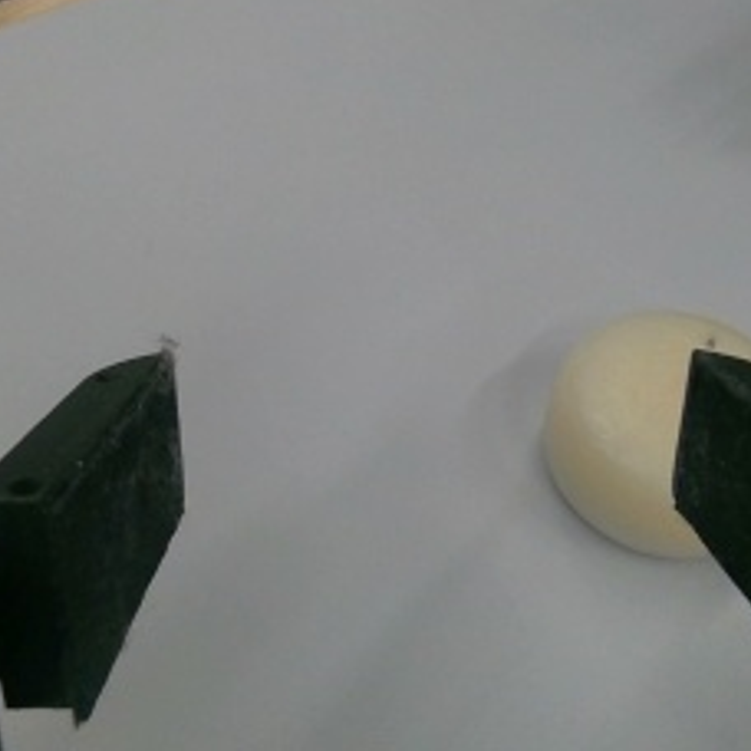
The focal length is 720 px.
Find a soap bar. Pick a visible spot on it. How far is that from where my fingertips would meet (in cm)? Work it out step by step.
Where the fingertips would meet: at (416, 403), depth ≈ 11.4 cm
Soap bar: at (611, 436), depth ≈ 18.0 cm
Ahead = object depth − fingertip depth = 18.0 − 11.4 = 6.6 cm
Right of the fingertips ≈ 5.5 cm
Down from the fingertips ≈ 1.3 cm
Total distance = √(ahead² + right² + down²) = √(6.6² + 5.5² + 1.3²) = 8.7 cm
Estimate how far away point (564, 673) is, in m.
0.175
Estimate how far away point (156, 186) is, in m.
0.291
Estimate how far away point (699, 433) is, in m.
0.094
